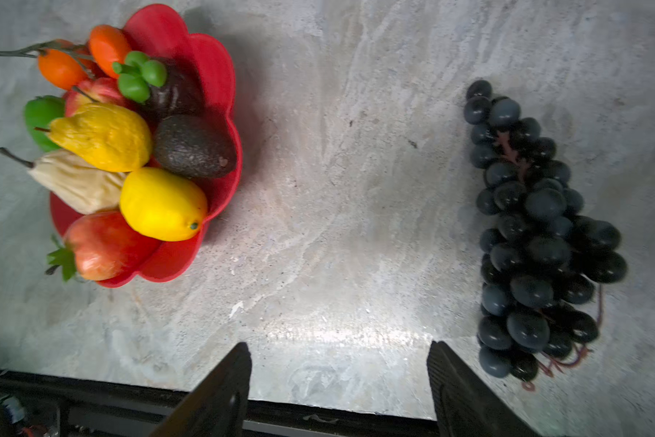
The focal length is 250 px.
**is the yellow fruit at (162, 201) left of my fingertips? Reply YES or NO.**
YES

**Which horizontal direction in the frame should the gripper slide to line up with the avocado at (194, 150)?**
Left

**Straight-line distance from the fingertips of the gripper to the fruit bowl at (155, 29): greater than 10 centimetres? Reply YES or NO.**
YES

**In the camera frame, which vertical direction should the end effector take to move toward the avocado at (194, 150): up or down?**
Up

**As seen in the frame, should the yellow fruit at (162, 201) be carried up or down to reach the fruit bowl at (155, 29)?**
Up

